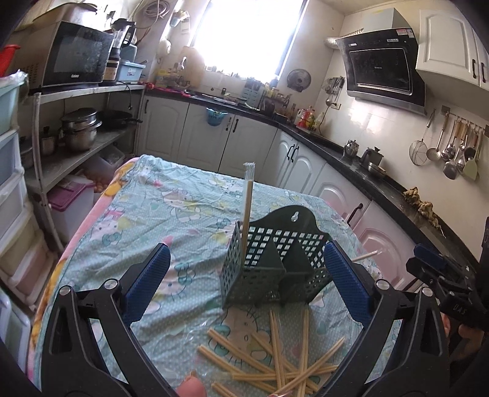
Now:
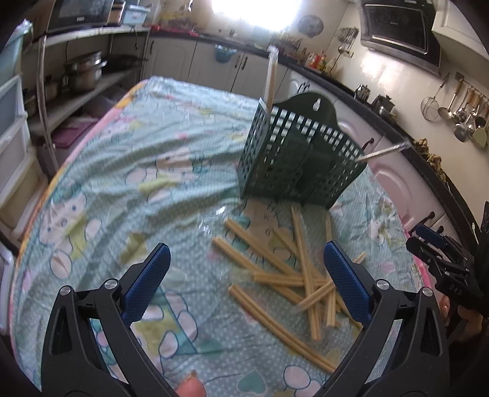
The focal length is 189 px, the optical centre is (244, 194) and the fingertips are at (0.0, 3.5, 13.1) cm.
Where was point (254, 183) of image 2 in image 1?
[234, 297]
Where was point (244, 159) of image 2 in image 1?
[225, 273]
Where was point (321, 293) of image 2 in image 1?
[293, 384]
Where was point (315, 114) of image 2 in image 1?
[293, 225]
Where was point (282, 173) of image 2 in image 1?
[261, 284]
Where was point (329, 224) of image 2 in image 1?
[307, 319]
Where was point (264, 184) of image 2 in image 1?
[243, 295]
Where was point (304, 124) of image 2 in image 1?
[282, 235]
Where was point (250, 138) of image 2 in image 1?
[229, 257]
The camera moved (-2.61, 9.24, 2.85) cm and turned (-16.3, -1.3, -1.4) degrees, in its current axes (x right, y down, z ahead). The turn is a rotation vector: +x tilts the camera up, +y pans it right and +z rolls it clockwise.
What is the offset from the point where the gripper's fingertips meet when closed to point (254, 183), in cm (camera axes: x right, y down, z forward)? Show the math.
Same point in image 1: (234, 297)
Lens distortion: too large to triangulate
Depth by eye ~ 25.8 cm
Right of the camera = (x - centre x) * depth / focal length = (254 - 244) * 25.8 / 189 = 1.4 cm
Down from the camera = (y - centre y) * depth / focal length = (183 - 194) * 25.8 / 189 = -1.5 cm
Offset = (right, down, depth) - fingertips = (1.4, -1.5, 25.8) - (0.0, 3.5, 13.1) = (1.4, -5.0, 12.7) cm
Is that point where the fingertips would close? no
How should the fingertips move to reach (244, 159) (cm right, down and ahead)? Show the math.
Same point in image 1: (225, 273)
Lens distortion: too large to triangulate
Depth by eye ~ 27.8 cm
Right of the camera = (x - centre x) * depth / focal length = (244 - 244) * 27.8 / 189 = 0.0 cm
Down from the camera = (y - centre y) * depth / focal length = (159 - 194) * 27.8 / 189 = -5.1 cm
Offset = (right, down, depth) - fingertips = (0.0, -5.1, 27.8) - (0.0, 3.5, 13.1) = (0.0, -8.6, 14.7) cm
Is that point where the fingertips would close? no
